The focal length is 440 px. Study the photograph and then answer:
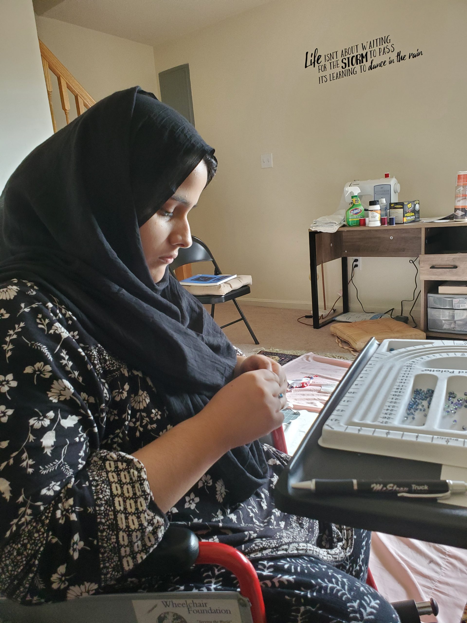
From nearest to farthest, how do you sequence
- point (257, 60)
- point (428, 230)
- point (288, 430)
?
1. point (288, 430)
2. point (428, 230)
3. point (257, 60)

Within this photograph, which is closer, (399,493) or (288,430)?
(399,493)

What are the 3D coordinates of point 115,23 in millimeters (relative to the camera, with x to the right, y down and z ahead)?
(-980, -2392, 3677)

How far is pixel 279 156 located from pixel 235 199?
59cm

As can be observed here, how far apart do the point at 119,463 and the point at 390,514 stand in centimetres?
31

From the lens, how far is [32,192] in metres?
0.68

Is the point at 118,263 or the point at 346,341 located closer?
the point at 118,263

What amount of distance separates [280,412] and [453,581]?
836 millimetres

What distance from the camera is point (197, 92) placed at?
161 inches

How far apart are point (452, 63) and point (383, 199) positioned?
0.93 metres

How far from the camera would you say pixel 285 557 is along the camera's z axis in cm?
65

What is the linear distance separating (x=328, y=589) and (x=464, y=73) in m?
3.18

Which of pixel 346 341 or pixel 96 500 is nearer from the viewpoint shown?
pixel 96 500

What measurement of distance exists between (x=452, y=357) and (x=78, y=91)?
315 cm

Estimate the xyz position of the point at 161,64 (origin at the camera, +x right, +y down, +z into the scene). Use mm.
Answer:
(-701, -2394, 4298)

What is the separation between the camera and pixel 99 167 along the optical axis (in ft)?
2.23

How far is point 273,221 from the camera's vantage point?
3.90 m

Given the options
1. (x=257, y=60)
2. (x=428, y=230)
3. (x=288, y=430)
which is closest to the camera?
(x=288, y=430)

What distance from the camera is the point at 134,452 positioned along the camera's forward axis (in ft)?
1.95

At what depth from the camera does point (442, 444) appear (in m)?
0.47

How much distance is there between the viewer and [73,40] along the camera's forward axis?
3.64 m

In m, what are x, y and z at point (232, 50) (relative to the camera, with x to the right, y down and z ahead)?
(-0.01, -2.21, 3.76)

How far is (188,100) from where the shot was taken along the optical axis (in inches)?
164
